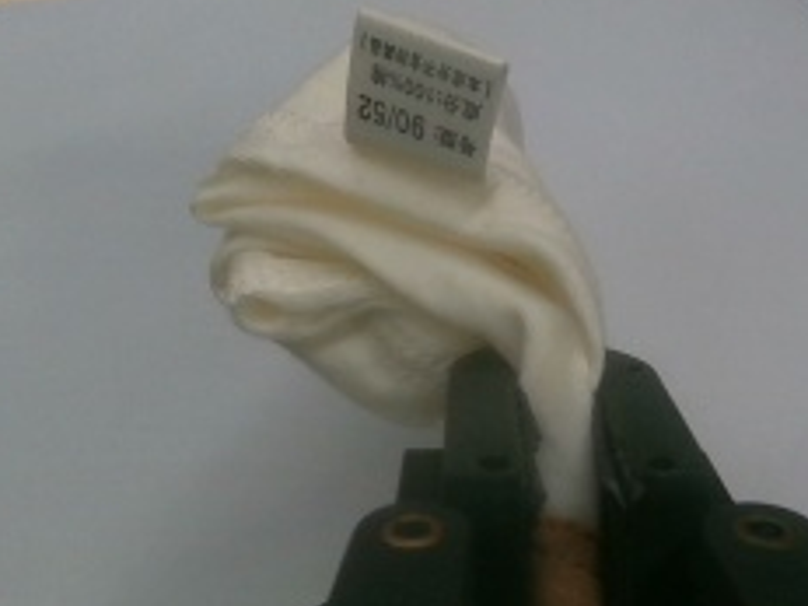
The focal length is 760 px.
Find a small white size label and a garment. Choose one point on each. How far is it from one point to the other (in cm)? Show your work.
Small white size label: pixel (428, 92), depth ≈ 9.7 cm
Garment: pixel (431, 288), depth ≈ 9.4 cm
Difference in the image plane ≈ 2.5 cm
Depth difference = 9.7 − 9.4 = 0.3 cm
Straight-line distance = √(difference in the image plane² + depth difference²) = √(2.5² + 0.3²) = 2.5 cm
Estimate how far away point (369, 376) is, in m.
0.11
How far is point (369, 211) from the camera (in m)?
0.10
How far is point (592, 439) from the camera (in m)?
0.09
